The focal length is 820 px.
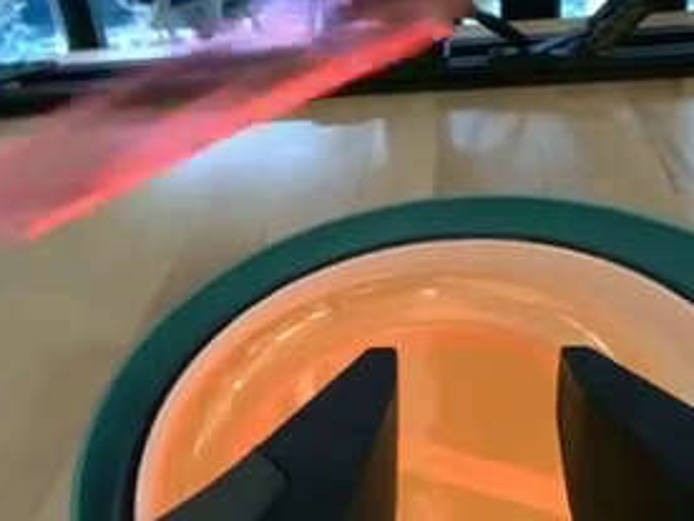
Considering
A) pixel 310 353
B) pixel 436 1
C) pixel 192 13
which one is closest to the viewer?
pixel 436 1

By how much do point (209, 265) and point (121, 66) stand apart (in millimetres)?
340

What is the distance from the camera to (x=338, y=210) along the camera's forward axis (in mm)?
487

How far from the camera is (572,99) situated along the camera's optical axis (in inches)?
23.63

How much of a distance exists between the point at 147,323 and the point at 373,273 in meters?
0.155

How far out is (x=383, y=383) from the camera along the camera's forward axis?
0.302 feet

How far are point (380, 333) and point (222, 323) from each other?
0.056 m

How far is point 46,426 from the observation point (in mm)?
352

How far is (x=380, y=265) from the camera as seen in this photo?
302mm

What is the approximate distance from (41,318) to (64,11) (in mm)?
1738

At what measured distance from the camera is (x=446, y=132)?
0.568 m

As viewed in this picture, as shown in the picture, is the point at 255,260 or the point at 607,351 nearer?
the point at 607,351

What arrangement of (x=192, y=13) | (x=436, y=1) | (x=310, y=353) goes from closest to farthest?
1. (x=436, y=1)
2. (x=310, y=353)
3. (x=192, y=13)

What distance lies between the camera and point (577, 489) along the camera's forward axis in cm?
9.5

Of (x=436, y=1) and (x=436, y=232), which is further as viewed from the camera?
(x=436, y=232)

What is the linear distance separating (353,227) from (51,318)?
18.1 cm

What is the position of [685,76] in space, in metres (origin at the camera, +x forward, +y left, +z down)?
(0.614, -0.264, -0.143)

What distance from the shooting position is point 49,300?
437mm

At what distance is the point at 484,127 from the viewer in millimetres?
570

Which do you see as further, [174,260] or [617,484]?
[174,260]

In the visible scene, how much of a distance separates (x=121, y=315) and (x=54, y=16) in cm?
173.8

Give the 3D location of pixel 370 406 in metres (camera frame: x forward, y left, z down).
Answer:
(0.085, -0.003, 0.015)

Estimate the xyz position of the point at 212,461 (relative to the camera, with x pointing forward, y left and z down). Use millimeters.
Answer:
(251, 40, 61)
